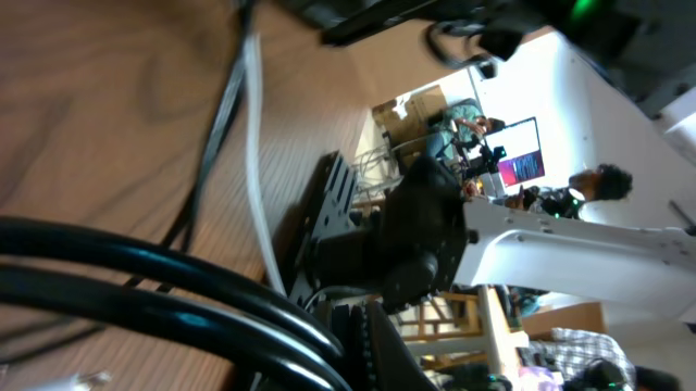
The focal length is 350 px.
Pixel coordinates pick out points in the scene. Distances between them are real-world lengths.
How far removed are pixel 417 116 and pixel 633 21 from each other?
3.777 m

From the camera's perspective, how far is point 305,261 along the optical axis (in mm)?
337

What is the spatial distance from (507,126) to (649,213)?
8.384ft

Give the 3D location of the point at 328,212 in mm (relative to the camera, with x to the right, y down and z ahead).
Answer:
(-25, 19, 410)

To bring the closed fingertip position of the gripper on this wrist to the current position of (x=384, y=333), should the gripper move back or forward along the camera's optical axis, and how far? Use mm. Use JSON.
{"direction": "back", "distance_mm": 23}

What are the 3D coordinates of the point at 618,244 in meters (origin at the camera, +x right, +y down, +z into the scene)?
(0.209, 0.038, 0.273)

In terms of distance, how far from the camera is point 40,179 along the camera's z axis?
0.181 m

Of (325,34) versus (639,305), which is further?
(639,305)

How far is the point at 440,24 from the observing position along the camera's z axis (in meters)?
0.177

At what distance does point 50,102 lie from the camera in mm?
195

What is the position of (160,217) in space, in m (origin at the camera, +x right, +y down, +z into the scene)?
(-0.130, 0.015, 0.241)

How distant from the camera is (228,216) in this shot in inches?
11.88

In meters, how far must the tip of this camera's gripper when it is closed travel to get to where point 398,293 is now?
0.206

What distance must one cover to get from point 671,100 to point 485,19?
10.8cm

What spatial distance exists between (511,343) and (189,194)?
1862 millimetres

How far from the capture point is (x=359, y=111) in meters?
0.730

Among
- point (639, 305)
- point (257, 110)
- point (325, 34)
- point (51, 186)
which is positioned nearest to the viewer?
point (325, 34)

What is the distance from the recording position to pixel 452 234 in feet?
0.896

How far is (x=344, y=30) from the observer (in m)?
0.160

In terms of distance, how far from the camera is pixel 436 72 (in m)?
0.774

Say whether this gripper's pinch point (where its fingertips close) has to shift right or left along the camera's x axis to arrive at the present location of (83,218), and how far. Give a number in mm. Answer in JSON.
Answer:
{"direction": "left", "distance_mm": 148}

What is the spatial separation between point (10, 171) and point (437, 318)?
3.084m

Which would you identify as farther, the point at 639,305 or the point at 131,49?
the point at 639,305

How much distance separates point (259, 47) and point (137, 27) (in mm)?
175

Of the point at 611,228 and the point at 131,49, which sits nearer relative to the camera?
the point at 131,49

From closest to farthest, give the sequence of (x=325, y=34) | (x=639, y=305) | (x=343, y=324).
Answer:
(x=343, y=324), (x=325, y=34), (x=639, y=305)

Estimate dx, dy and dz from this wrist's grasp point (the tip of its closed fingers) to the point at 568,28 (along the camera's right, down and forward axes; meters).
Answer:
(0.109, -0.117, 0.078)
